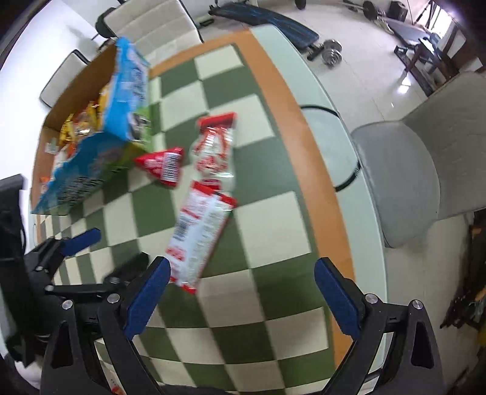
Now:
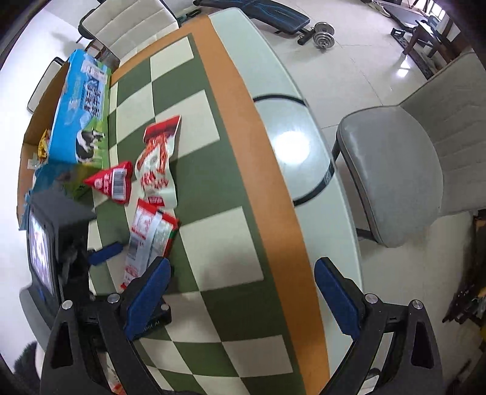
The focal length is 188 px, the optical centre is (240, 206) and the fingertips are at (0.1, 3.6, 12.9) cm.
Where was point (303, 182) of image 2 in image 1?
[340, 173]
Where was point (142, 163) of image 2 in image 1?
[201, 149]
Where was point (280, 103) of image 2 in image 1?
[320, 113]
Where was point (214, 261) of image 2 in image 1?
[267, 239]
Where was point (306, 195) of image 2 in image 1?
[343, 183]
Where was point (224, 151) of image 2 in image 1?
[278, 146]
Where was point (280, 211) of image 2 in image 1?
[325, 196]
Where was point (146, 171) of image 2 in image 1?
[204, 156]
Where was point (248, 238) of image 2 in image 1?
[299, 218]
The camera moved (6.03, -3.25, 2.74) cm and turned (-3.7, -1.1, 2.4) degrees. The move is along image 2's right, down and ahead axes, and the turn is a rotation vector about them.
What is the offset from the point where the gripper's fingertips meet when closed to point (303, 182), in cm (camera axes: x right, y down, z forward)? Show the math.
In image 1: (340, 173)
Lens distortion: too large to triangulate
Depth ≈ 15.9 cm
Right of the camera ≈ 5.6 cm
Down from the camera ≈ -2.2 cm
From the fingertips = (right, down, depth) - fingertips = (5.6, -2.2, 15.9) - (0.1, 3.6, 12.9) = (5.5, -5.8, 3.0) cm
If I closed now, would that point be between the fingertips? no
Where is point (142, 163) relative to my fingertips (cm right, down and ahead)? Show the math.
In image 1: (201, 149)
Lens distortion: too large to triangulate
Depth ≈ 18.8 cm
Right of the camera ≈ -11.1 cm
Down from the camera ≈ -4.8 cm
From the fingertips = (right, down, depth) - fingertips = (-11.1, -4.8, 18.8) - (0.1, 3.6, 12.9) = (-11.2, -8.4, 5.9) cm
If I closed now, would that point be between the fingertips? no
